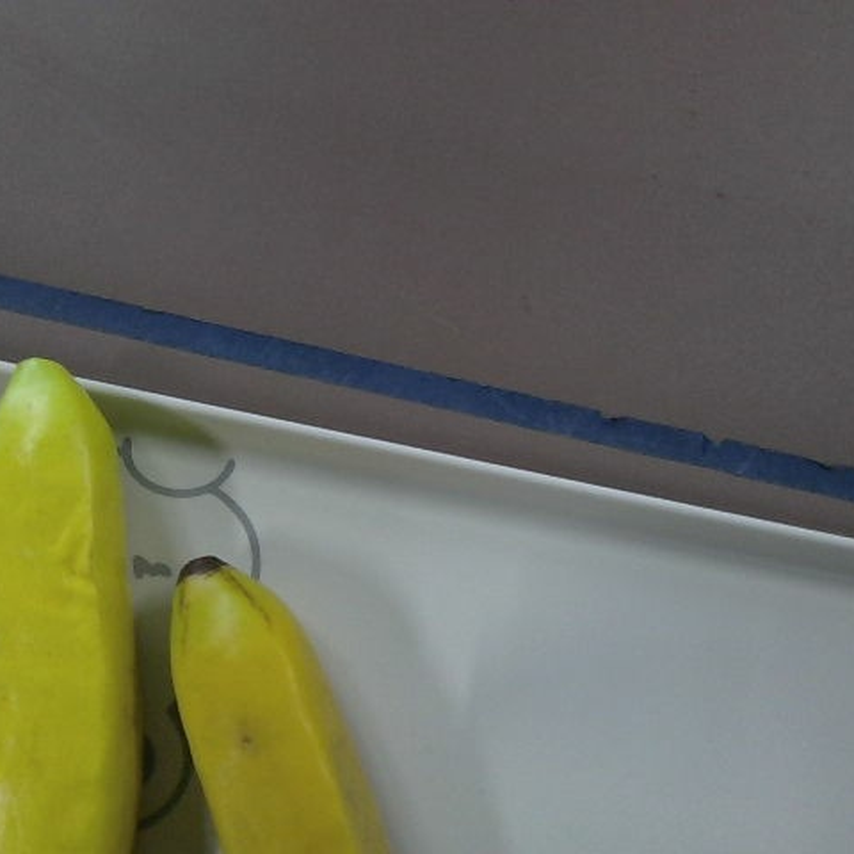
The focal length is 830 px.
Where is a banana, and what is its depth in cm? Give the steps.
Pixel: (285, 783)
Endpoints: (187, 739), (329, 694)
Apparent size = √((329 − 187)² + (739 − 694)²) = 149 px
Real size ≈ 3.3 cm
Depth = focal length × real size / apparent size = 830 × 3.3 / 149 = 18.4 cm
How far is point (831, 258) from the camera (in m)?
0.251
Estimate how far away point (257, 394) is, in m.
0.234
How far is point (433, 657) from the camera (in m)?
0.220
